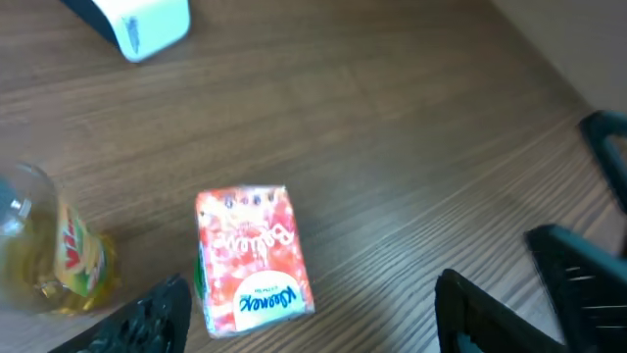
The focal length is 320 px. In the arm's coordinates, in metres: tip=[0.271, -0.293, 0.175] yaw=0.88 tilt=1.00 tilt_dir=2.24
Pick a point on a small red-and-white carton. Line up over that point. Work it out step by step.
Small red-and-white carton: pixel (253, 264)
Spot straight below the gripper: (263, 316)
Error right in the picture ~ -0.008 m
Error up in the picture ~ 0.026 m
Picture right, in the arm's axes = (cos(yaw), sin(yaw)) = (cos(0.88), sin(0.88)) = (0.637, 0.771)
Picture up, in the arm's axes = (-sin(yaw), cos(yaw)) = (-0.771, 0.637)
Move = error right * picture right + error up * picture up = -0.008 * (0.637, 0.771) + 0.026 * (-0.771, 0.637) = (-0.025, 0.010) m
New position = tip + move = (0.271, -0.293) + (-0.025, 0.010) = (0.246, -0.283) m
Distance to move = sqrt((-0.025)**2 + 0.010**2) = 0.027 m
Lined up before moving (within 0.02 m)? 0.027 >= 0.02, so no
